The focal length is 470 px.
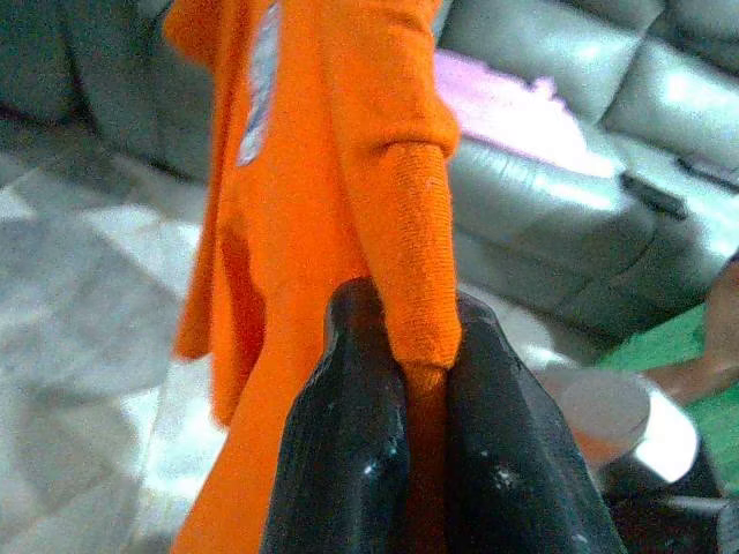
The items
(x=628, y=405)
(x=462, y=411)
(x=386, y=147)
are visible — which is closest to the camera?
(x=462, y=411)

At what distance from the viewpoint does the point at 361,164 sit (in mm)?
83

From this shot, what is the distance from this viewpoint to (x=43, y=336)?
32.87 inches

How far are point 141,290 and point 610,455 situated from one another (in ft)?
2.952

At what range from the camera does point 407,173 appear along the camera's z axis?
0.074m

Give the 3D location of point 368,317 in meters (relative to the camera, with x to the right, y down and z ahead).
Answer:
(0.000, 0.006, 0.070)

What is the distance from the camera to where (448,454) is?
6.1 cm

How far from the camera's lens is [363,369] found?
6.1cm

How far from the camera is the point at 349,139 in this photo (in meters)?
0.087

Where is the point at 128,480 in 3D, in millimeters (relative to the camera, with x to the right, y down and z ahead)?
(-398, 331, 757)

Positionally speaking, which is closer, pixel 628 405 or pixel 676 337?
pixel 628 405

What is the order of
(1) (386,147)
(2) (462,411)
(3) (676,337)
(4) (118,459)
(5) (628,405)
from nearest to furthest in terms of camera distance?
(2) (462,411) → (1) (386,147) → (5) (628,405) → (4) (118,459) → (3) (676,337)

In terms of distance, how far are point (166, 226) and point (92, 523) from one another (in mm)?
603

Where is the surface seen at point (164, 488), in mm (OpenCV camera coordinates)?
(-343, 348, 765)

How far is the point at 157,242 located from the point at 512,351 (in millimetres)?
1072

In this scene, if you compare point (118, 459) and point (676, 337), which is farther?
point (676, 337)

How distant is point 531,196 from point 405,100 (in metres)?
0.961

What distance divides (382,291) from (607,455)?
0.998 ft

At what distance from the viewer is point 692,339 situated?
92.8cm

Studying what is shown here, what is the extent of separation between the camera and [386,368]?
2.44 inches

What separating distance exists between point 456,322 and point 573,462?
0.023m

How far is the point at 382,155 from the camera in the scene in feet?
0.260

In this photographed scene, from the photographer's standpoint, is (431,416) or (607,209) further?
(607,209)
